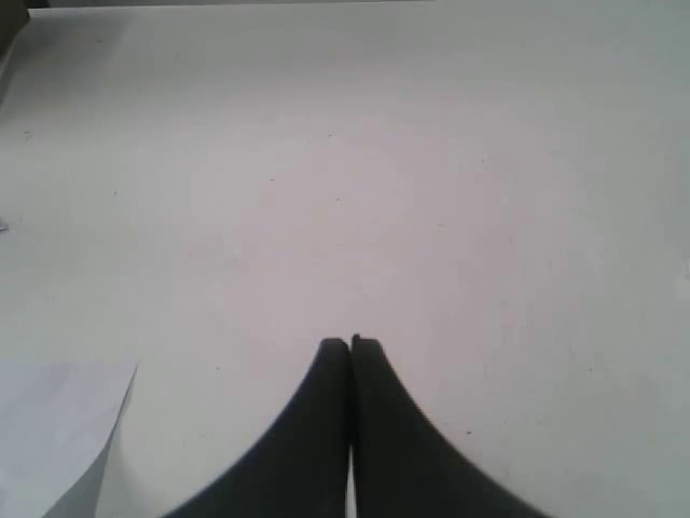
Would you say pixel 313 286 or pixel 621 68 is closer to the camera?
pixel 313 286

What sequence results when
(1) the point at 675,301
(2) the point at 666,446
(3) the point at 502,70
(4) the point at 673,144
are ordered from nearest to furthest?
(2) the point at 666,446 → (1) the point at 675,301 → (4) the point at 673,144 → (3) the point at 502,70

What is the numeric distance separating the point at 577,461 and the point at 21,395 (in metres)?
0.265

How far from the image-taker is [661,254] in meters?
0.336

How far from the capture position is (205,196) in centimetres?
38.0

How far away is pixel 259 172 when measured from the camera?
15.83 inches

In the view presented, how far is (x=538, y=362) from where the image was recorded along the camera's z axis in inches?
10.87

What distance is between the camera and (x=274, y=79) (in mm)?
515

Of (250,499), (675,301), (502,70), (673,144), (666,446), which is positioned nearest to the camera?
(250,499)

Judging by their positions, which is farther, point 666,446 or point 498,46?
point 498,46

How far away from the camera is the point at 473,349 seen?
0.282 meters

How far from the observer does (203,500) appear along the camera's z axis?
6.2 cm

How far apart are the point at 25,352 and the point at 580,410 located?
0.283m

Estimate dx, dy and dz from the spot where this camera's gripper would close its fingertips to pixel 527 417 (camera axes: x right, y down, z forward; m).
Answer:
(0.086, 0.054, 0.134)

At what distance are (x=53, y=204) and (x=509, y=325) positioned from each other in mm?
312

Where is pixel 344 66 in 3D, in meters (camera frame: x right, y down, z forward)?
(0.001, -0.170, 0.536)

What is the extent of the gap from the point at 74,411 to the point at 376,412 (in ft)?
0.743

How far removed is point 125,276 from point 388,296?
0.159 metres

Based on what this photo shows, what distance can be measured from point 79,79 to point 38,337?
31.7 cm

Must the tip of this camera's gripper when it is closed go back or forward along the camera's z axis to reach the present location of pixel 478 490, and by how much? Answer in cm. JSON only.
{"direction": "back", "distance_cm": 5.6}

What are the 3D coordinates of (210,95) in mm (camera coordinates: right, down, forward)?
(-122, -129, 491)

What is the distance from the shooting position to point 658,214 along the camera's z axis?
36.5 centimetres

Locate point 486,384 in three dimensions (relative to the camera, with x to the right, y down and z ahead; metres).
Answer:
(0.072, 0.075, 0.266)

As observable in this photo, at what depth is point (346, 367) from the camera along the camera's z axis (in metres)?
0.100

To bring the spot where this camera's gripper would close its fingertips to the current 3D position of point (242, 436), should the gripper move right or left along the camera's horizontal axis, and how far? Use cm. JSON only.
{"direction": "left", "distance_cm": 4.8}

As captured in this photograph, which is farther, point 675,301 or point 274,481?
point 675,301

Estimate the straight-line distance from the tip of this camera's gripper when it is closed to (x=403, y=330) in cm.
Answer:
17.5
